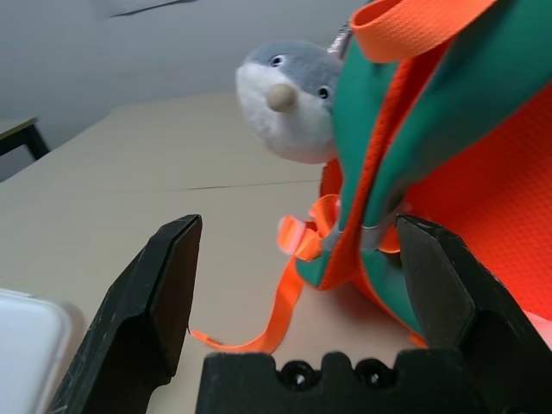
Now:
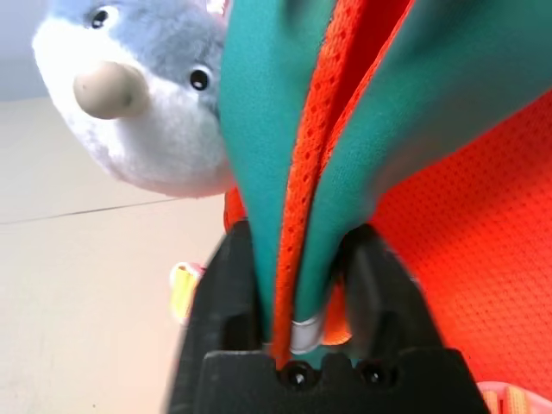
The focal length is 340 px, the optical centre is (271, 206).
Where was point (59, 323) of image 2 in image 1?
hidden
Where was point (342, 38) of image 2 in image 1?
[401, 79]
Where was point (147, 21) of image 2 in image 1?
[300, 63]
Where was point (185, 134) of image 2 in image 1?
[313, 122]
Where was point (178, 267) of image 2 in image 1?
[285, 218]
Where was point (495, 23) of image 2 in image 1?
[468, 74]
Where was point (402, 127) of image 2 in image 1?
[426, 118]
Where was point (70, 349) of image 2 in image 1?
[199, 275]
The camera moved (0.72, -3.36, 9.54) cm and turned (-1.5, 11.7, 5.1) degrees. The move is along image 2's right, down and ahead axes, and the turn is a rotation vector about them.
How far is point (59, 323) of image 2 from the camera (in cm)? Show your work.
In image 1: hidden, so can't triangulate
Estimated depth ≈ 27.7 cm
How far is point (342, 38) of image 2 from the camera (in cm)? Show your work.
In image 1: (401, 79)
Lens distortion: small
Without the rotation = (401, 79) rotated by (1.5, -11.7, -5.1) degrees = (316, 68)
Disparity in y = 68 - 38 = 30 px
Pixels from centre = 68 - 206 = -138 px
Depth = (focal length × move down - pixels from centre × move ahead) / disparity = (340 × (-3.36) - (-138) × 9.54) / 30 = (-1142.4 - (-1316.52)) / 30 = 174.12 / 30 = 5.8 cm
